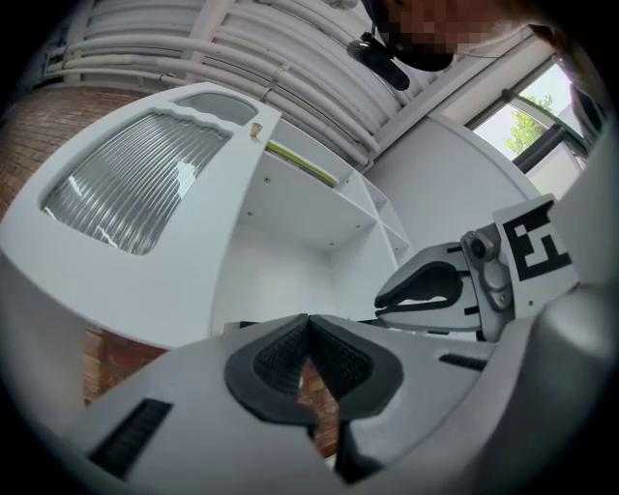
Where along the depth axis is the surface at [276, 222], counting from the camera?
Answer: About 439 millimeters
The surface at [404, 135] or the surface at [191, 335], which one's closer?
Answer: The surface at [191, 335]
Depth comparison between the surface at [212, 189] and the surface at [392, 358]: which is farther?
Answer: The surface at [212, 189]
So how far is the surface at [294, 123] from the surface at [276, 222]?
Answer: About 1018 millimeters
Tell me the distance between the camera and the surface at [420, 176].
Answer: About 971 millimeters
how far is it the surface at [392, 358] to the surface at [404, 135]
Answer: About 1877 millimeters
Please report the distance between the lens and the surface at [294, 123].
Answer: About 942 millimeters
